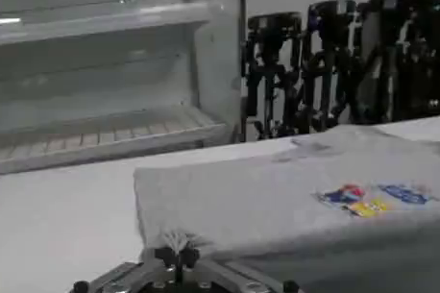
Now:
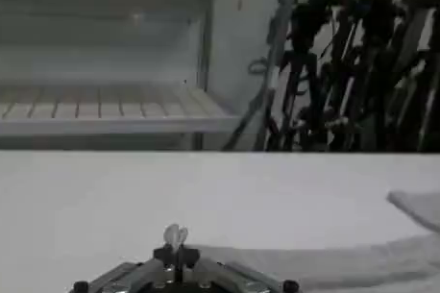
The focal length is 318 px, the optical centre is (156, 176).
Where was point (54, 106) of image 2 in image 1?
[80, 137]
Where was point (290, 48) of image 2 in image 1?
[262, 63]
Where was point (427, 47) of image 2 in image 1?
[378, 42]
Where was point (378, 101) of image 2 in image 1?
[350, 93]
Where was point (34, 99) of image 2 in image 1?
[64, 135]
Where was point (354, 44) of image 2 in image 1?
[315, 51]
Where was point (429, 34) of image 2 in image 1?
[378, 31]
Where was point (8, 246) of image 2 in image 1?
[77, 210]
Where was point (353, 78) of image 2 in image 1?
[320, 78]
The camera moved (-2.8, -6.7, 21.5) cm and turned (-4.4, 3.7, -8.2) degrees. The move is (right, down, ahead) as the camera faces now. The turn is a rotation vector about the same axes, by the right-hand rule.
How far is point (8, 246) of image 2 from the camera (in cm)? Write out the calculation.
In image 1: (77, 210)
Lens distortion: small
Without the rotation = (77, 210) rotated by (4.4, -3.7, 8.2) degrees = (53, 173)
Disparity in y = 173 - 246 = -73 px
Pixels from centre = 173 - 176 = -3 px
Depth = (focal length · move down - pixels from centre · move ahead) / disparity = (318 · (-6.7) - (-3) · 21.5) / (-73) = (-2130.6 - (-64.5)) / (-73) = -2066.1 / (-73) = 28.3 cm
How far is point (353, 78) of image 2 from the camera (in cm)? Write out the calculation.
In image 1: (320, 78)
Lens distortion: small
Without the rotation = (320, 78) rotated by (4.4, -3.7, 8.2) degrees = (312, 77)
Disparity in x = 312 - 353 = -41 px
Pixels from centre = 312 - 156 = 156 px
Depth = (focal length · move right - pixels from centre · move ahead) / disparity = (318 · (-2.8) - 156 · 21.5) / (-41) = (-890.4 - 3354) / (-41) = -4244.4 / (-41) = 103.5 cm
